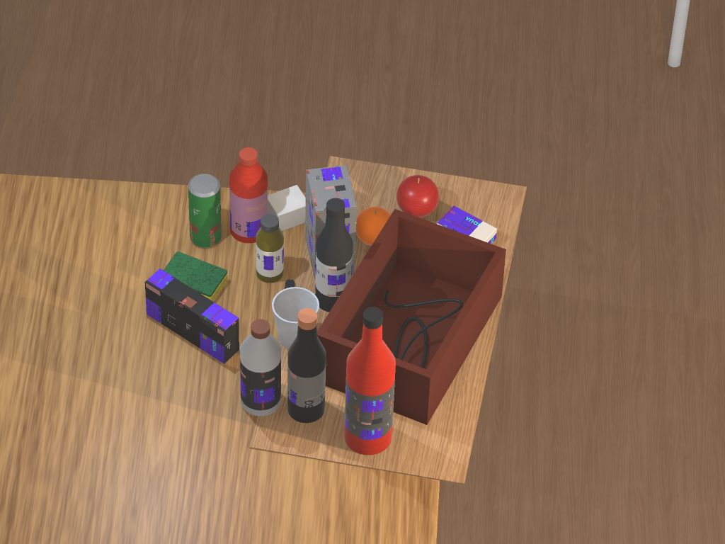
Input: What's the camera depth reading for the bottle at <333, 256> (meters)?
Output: 4.59 meters
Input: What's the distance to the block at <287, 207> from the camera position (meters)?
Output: 4.79 meters
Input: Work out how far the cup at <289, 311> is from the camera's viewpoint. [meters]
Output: 4.65 meters
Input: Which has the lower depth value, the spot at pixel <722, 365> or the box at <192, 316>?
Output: The box at <192, 316>
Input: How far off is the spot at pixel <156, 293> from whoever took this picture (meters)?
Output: 4.62 meters
